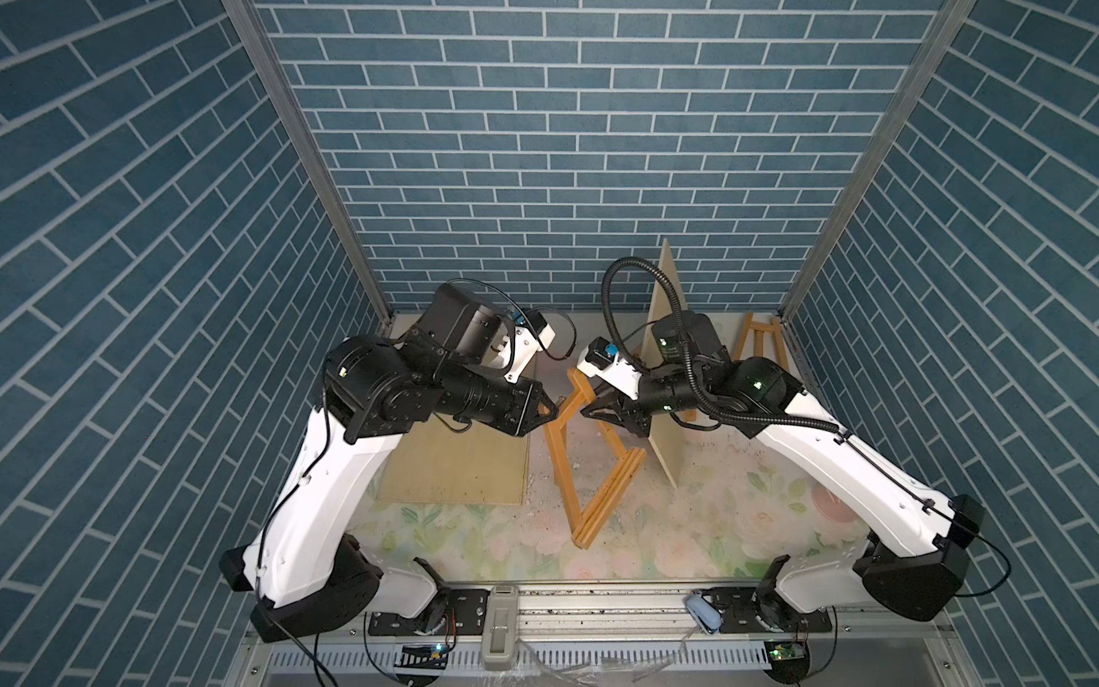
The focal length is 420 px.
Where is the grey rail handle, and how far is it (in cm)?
(501, 625), 72.3 cm
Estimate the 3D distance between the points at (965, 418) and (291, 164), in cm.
134.3
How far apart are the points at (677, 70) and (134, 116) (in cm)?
82.7
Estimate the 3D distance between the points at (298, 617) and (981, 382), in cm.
97.6
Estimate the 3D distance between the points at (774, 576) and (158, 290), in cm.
98.7
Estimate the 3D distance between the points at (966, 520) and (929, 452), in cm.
46.8
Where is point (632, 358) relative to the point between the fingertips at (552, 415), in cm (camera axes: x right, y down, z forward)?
10.4, -7.7, -1.4
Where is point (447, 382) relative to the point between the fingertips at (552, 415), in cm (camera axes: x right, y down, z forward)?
-9.7, -5.5, -14.8
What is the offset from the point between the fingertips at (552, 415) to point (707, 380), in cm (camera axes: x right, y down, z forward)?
18.5, -5.1, -6.8
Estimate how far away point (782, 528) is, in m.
0.86
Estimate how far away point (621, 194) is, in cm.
98.0
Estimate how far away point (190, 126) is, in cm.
62.1
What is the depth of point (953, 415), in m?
0.73
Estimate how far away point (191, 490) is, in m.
0.62
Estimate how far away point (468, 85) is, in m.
0.81
